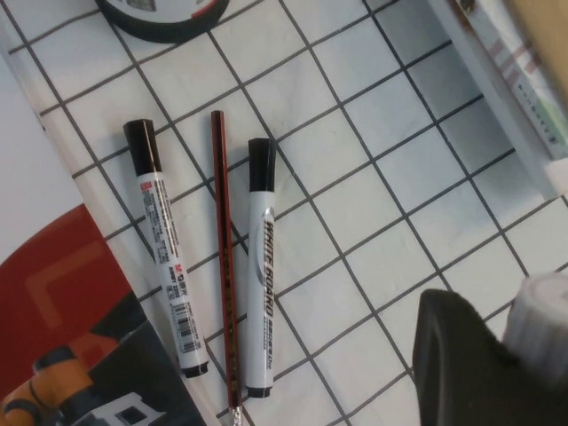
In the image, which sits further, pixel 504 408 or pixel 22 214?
pixel 22 214

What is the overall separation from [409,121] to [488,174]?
5.8 cm

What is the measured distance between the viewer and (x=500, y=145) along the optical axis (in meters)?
0.333

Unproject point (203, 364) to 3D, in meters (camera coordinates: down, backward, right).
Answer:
(0.078, -0.291, -0.040)

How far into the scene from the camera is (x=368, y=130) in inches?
12.79

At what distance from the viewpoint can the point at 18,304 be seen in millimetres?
292

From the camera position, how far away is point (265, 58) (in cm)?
32.2

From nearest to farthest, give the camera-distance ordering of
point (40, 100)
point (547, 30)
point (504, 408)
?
point (504, 408)
point (547, 30)
point (40, 100)

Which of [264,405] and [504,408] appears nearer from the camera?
[504,408]

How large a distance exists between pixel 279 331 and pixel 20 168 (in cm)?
17.0

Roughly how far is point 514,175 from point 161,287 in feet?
0.730

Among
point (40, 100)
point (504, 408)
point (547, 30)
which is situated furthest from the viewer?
point (40, 100)

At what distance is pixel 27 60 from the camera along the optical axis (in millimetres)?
307

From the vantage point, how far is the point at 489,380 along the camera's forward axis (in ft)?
0.254

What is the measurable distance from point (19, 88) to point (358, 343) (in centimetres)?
24.0

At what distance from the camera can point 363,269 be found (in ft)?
1.038

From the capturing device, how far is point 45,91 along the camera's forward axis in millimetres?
307

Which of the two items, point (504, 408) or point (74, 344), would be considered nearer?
point (504, 408)

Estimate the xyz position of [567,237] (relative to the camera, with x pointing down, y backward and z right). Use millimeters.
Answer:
(10, -332, 177)

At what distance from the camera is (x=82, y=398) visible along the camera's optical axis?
0.952ft

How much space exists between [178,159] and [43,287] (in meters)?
0.102

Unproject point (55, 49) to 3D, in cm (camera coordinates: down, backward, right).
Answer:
(-9.8, -30.9, -12.7)

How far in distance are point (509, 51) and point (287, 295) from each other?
0.178 metres
